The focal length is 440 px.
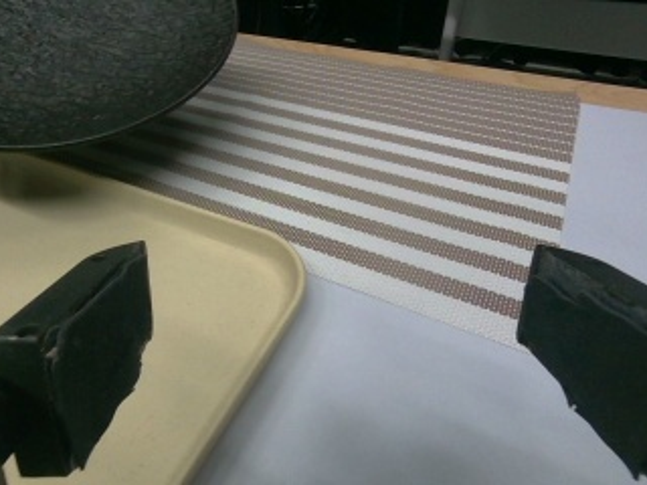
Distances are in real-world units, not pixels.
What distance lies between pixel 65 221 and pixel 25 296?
5.1 centimetres

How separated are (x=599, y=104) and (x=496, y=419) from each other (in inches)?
12.08

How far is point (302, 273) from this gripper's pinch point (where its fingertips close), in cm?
7.3

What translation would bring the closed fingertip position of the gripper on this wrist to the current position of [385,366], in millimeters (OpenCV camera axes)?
(23, 41, 55)

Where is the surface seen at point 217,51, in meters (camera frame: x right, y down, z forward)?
(-0.064, -0.114, 0.257)

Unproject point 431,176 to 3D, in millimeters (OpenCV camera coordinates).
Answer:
(62, -38, 261)

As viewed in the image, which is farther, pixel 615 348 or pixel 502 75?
pixel 502 75

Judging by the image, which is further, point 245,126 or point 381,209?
point 245,126

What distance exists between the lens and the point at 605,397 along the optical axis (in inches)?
2.93

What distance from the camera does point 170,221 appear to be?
0.220 m

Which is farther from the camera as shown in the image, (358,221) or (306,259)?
(358,221)

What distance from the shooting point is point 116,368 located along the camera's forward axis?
72mm

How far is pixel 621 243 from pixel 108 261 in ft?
0.759

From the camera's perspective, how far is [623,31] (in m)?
1.384

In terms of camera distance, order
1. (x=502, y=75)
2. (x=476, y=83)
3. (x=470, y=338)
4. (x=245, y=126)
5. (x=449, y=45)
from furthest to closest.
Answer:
(x=449, y=45) → (x=502, y=75) → (x=476, y=83) → (x=245, y=126) → (x=470, y=338)

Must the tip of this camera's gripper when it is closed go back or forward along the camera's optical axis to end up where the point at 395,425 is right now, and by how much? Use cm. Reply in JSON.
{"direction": "forward", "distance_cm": 3.9}

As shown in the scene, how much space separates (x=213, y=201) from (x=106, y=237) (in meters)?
0.059

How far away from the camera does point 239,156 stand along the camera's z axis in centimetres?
27.6

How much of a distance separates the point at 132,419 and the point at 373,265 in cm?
11.8

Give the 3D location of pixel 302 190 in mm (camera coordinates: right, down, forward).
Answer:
(-12, -29, 249)

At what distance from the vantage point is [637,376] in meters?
0.068

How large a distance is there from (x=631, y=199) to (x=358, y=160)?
149 mm

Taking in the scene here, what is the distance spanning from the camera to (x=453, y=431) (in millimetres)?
151

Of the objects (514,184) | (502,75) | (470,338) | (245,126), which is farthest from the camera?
(502,75)

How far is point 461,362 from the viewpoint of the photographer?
17.1cm

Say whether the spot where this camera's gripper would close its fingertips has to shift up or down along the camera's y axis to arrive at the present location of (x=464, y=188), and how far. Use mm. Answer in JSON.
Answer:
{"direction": "up", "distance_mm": 36}

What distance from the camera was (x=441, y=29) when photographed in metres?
1.553
